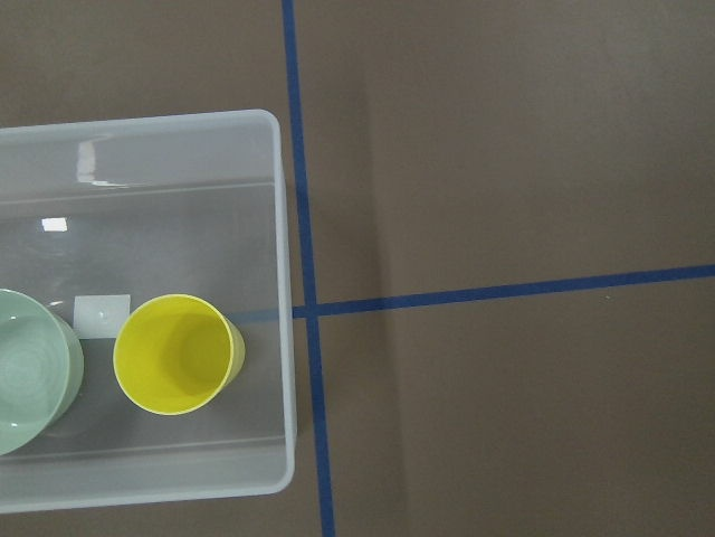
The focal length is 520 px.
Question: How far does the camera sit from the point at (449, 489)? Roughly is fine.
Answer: Around 396 mm

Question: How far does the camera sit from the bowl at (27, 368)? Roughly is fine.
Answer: Around 407 mm

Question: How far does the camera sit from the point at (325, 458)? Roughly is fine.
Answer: Around 399 mm

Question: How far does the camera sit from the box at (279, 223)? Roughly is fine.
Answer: Around 327 mm

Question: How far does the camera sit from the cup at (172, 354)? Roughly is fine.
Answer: Around 395 mm

